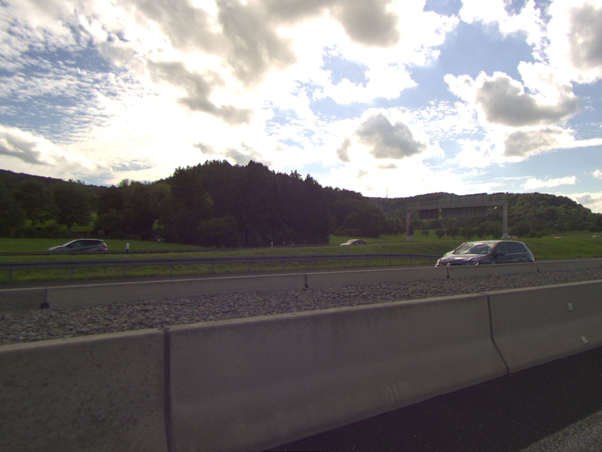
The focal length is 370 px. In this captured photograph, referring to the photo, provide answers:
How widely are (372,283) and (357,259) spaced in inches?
830

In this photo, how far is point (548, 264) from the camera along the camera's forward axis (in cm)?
1009

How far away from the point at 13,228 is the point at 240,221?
39.4 meters

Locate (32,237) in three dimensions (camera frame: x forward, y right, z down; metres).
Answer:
(56.67, -41.90, 1.72)

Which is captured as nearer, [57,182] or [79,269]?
[79,269]

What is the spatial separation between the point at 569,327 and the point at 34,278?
660 inches

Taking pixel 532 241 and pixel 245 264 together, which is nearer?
pixel 245 264

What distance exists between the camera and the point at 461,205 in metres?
70.3

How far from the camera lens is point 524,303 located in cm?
464

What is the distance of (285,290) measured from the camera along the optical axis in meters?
5.23

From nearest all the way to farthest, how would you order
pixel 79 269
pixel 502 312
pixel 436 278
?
pixel 502 312, pixel 436 278, pixel 79 269

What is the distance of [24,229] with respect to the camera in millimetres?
64755

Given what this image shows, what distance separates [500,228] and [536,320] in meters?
65.7

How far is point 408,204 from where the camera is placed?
7791 centimetres

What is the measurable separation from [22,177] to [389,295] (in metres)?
84.8

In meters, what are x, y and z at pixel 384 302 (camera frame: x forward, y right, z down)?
(4.59, 1.03, 0.91)

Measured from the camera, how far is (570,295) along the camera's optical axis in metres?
5.20

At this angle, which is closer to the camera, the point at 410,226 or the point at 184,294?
the point at 184,294

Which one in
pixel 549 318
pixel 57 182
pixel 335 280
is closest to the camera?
pixel 549 318

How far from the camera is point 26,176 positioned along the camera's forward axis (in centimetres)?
7043

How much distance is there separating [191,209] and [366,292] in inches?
3018

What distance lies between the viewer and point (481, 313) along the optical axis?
4208 mm

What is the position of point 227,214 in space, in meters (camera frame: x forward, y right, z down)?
(78.38, -15.61, -2.43)
